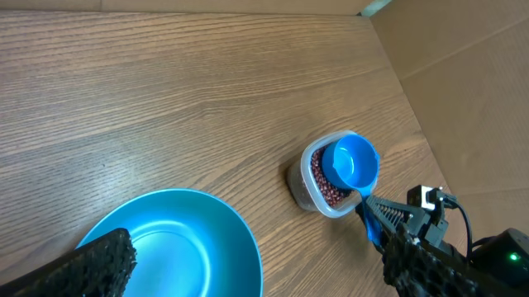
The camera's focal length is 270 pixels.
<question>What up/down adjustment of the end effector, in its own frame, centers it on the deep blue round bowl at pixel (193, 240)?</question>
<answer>down 0.151 m</answer>
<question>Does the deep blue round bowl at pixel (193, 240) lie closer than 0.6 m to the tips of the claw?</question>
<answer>yes</answer>
